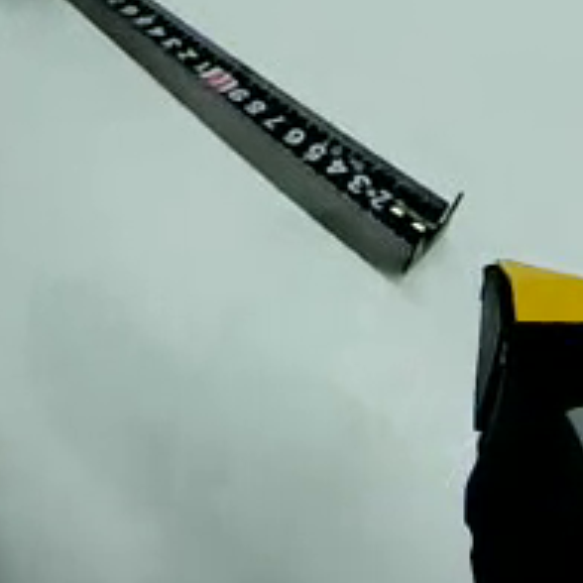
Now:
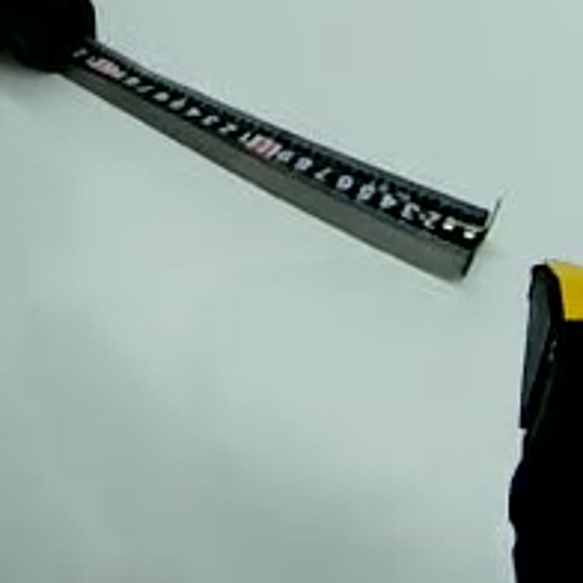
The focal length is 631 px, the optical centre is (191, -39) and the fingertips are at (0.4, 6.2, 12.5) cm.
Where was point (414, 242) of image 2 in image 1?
[356, 220]
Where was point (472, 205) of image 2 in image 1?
[431, 192]
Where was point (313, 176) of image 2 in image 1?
[262, 123]
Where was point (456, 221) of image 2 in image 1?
[407, 208]
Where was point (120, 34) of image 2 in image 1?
out of view
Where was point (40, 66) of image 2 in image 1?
out of view
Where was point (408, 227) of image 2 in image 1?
[352, 202]
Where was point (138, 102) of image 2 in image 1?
[107, 14]
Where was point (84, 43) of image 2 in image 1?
out of view
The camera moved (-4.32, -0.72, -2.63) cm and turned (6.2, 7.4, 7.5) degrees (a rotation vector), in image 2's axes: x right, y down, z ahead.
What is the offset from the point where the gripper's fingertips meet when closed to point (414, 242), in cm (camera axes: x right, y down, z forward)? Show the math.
In image 1: (356, 220)
Lens distortion: too large to triangulate
Depth ≈ 21.3 cm
Right of the camera ≈ 8.5 cm
Down from the camera ≈ 10.7 cm
From the fingertips = (right, down, depth) − fingertips = (8.5, 10.7, 21.3) − (0.4, 6.2, 12.5) = (8.1, 4.5, 8.8) cm
Would the fingertips close on that exact spot? no
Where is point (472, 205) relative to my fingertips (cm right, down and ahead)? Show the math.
In image 1: (431, 192)
Lens distortion: too large to triangulate
Depth ≈ 21.6 cm
Right of the camera ≈ 10.9 cm
Down from the camera ≈ 9.5 cm
From the fingertips = (right, down, depth) − fingertips = (10.9, 9.5, 21.6) − (0.4, 6.2, 12.5) = (10.5, 3.3, 9.1) cm
Would the fingertips close on that exact spot? no
